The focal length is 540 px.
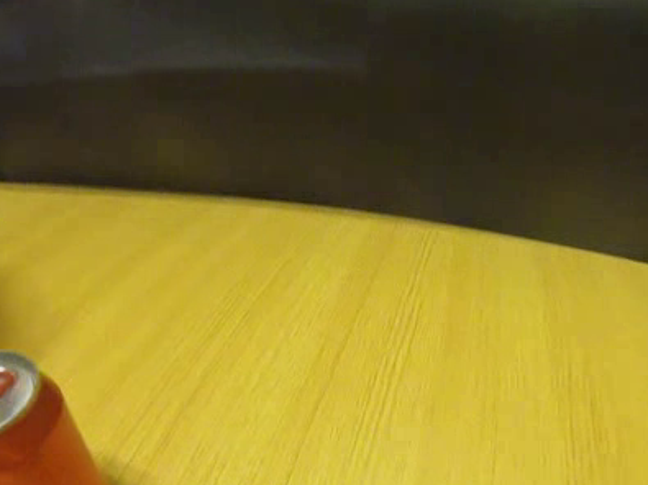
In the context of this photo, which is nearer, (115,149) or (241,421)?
(241,421)

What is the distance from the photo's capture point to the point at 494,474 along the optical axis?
0.248 meters

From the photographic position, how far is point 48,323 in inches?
14.91

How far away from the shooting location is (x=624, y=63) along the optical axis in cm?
38.4

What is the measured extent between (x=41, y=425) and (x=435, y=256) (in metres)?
0.392

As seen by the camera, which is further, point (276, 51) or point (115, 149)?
point (115, 149)

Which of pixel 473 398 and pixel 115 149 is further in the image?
pixel 115 149

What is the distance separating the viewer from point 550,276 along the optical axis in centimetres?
46.0

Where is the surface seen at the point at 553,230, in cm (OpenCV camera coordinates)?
(23.5, -2.2, 50.7)

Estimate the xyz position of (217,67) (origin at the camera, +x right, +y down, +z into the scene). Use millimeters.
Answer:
(-109, -205, 502)

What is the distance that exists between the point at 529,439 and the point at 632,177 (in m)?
0.325

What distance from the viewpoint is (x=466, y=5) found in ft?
1.325

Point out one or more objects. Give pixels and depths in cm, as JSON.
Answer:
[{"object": "pop can", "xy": [22, 459], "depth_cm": 14.9}, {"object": "wooden table", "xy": [433, 336], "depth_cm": 36.9}]

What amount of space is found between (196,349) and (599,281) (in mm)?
373

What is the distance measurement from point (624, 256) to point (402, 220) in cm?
24.5

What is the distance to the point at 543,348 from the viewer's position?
1.170 ft

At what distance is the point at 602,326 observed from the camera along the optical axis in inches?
15.13

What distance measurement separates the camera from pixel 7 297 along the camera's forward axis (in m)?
0.415
